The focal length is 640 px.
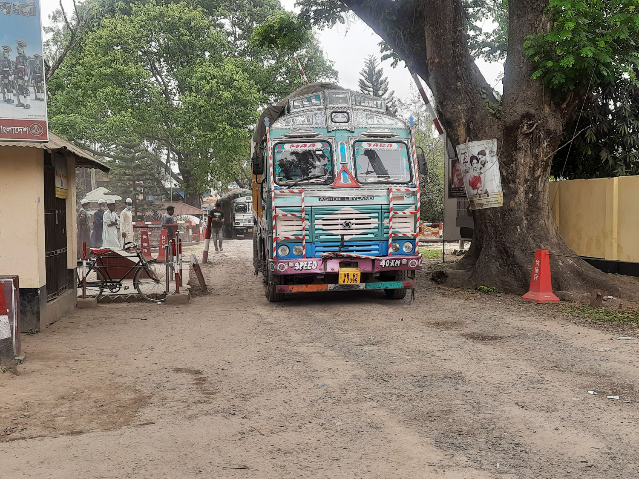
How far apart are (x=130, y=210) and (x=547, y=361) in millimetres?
14212

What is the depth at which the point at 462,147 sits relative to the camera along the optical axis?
12878 millimetres

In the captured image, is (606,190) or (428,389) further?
(606,190)

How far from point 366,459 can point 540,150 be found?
9.52 meters

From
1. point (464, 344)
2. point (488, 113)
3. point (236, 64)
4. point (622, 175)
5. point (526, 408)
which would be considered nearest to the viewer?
point (526, 408)

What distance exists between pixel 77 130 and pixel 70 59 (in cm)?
521

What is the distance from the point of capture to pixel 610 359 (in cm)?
662

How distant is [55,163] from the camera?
10036mm

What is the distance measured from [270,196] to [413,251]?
2.57 metres

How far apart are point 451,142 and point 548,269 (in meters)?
3.86

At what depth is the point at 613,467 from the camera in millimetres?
3859

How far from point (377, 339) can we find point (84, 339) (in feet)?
12.7

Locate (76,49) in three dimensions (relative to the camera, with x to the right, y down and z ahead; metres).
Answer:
(-13.63, -10.71, 36.69)

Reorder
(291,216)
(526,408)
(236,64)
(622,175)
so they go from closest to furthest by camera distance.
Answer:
(526,408) → (291,216) → (622,175) → (236,64)

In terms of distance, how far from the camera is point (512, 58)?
1224 cm

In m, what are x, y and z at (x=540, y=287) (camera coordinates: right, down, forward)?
(3.78, 0.83, 10.76)

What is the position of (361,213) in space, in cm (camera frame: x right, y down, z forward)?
(70, -42, 1052)

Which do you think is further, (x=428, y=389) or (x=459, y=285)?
(x=459, y=285)

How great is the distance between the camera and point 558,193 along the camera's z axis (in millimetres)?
14820

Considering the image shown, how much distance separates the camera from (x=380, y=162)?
35.6ft

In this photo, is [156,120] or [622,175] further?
[156,120]

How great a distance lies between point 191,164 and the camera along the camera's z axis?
1508 inches

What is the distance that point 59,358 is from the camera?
733 cm
